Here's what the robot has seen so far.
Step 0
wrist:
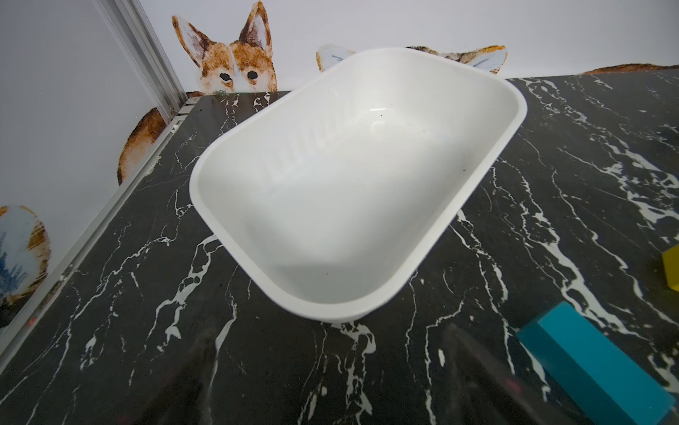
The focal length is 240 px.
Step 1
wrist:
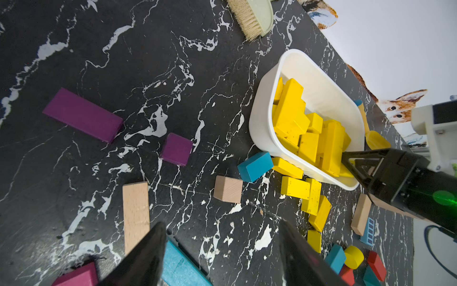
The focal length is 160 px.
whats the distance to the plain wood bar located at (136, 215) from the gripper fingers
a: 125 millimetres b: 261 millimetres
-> a: 125 millimetres
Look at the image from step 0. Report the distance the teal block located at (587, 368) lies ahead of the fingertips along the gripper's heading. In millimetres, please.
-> 5 millimetres.
